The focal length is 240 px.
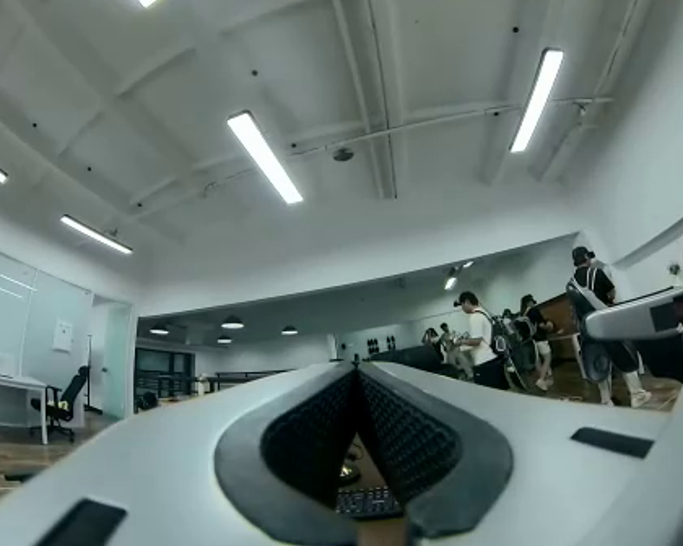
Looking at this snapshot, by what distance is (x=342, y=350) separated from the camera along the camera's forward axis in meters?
6.014

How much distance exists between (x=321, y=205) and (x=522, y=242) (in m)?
3.389

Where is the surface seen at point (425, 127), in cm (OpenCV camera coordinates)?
(106.5, -186.0, 267.2)

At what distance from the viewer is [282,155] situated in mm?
3149

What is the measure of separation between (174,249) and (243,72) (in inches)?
164.13

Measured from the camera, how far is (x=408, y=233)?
3663 mm

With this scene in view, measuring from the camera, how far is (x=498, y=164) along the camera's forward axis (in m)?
3.028

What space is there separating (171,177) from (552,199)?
20.447 ft

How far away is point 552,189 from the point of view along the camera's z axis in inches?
124.78

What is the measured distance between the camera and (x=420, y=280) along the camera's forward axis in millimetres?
5987

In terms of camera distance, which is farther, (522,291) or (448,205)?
(522,291)

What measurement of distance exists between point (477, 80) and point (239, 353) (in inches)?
294.05

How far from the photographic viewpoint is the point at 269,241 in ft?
13.922

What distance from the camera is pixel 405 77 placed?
2057mm

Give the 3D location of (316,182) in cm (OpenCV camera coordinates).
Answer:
(-42.3, -145.0, 375.5)

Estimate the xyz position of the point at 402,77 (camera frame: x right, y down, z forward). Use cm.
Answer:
(62.9, -208.6, 205.7)

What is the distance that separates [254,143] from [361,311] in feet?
15.897

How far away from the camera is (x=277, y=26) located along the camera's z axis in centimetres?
155.3

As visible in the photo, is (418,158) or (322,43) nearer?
(322,43)

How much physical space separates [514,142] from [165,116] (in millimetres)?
4174

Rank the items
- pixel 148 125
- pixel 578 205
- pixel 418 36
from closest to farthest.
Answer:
pixel 418 36 < pixel 148 125 < pixel 578 205

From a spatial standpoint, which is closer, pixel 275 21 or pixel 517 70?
pixel 275 21

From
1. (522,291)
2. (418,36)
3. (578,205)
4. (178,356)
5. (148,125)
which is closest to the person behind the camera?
(418,36)
